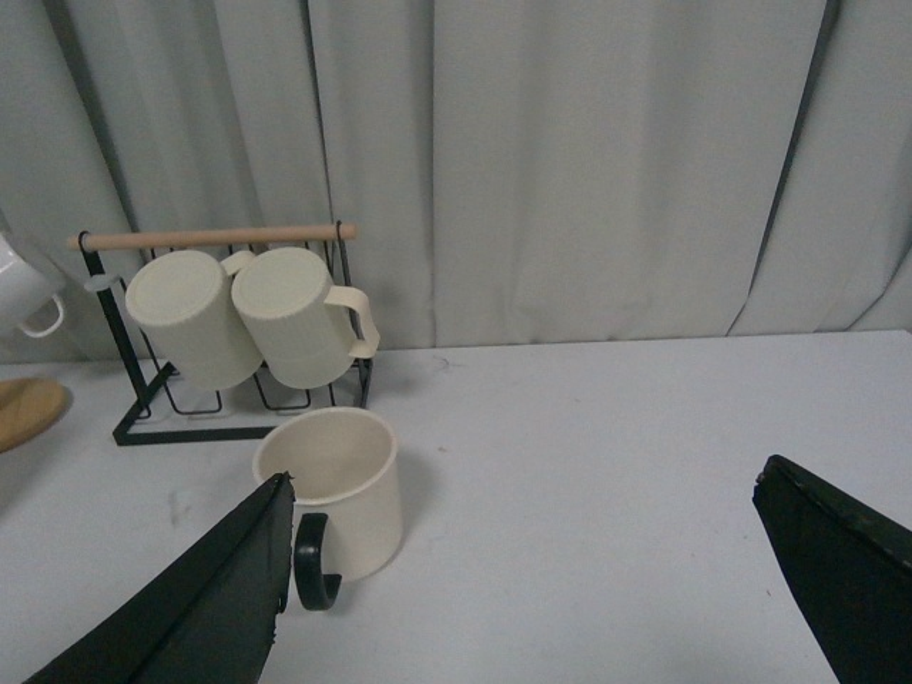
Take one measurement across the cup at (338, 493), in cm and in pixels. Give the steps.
True span ~ 12.0 cm
Opposite edges: (308, 413), (368, 573)
Span in the image = sqrt((368 - 308)**2 + (573 - 413)**2) = 171 px
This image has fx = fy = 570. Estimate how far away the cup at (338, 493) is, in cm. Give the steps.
Distance = focal length * true span / span in the image = 570 * 12.0 / 171 = 40.0 cm
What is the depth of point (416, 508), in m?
0.448
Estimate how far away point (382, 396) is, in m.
0.578
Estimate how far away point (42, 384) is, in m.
0.595
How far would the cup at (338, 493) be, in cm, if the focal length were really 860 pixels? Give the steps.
Distance = focal length * true span / span in the image = 860 * 12.0 / 171 = 60.4 cm
